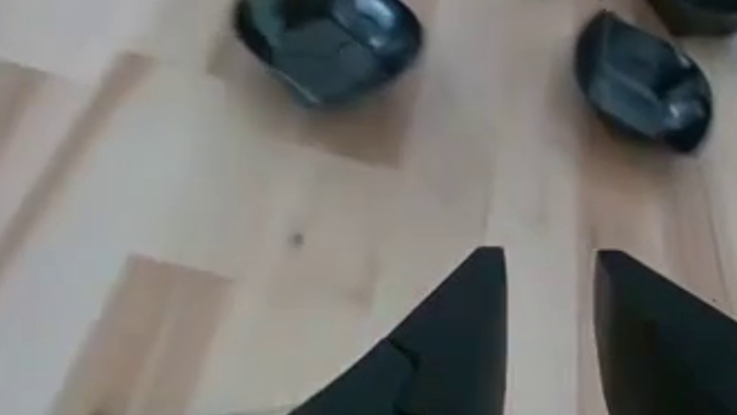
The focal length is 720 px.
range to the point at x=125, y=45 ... 0.35 metres
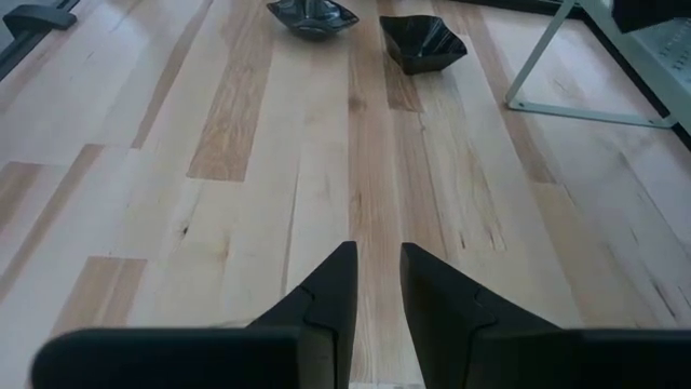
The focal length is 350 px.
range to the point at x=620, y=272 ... 0.29 metres
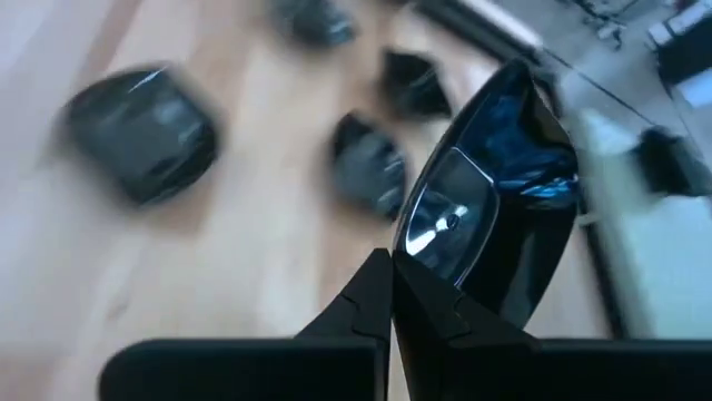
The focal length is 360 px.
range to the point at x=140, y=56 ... 0.27 metres
